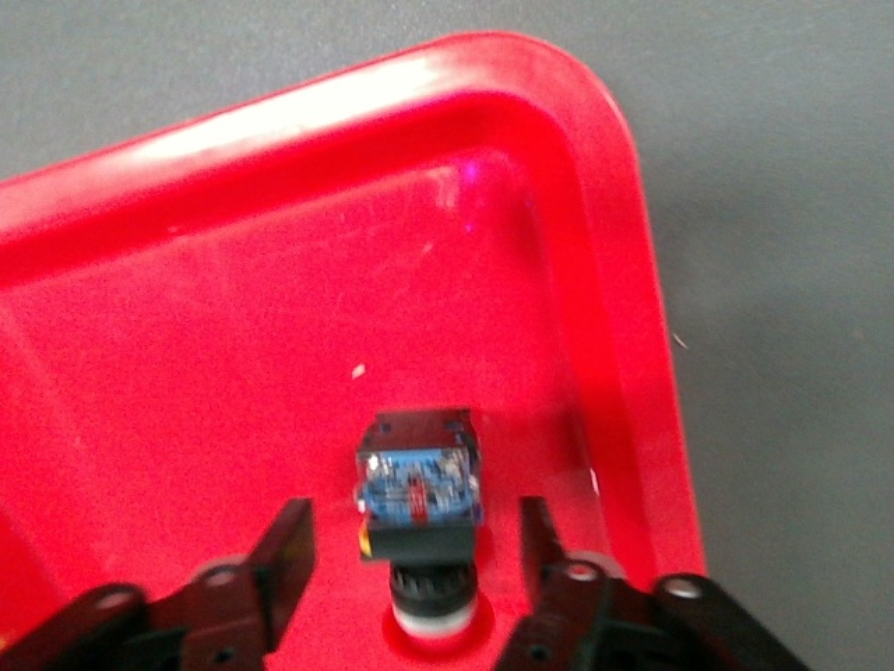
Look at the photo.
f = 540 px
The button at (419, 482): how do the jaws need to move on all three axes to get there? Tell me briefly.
0.1 cm to the right, 2.3 cm up and 0.9 cm back, relative to the hand.
